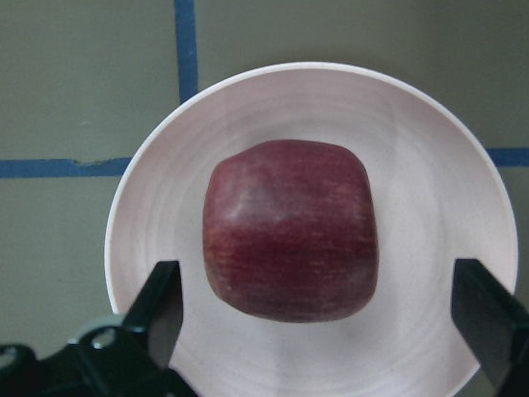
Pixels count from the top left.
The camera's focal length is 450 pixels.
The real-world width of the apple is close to 0.063 meters.
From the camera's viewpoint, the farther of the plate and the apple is the plate.
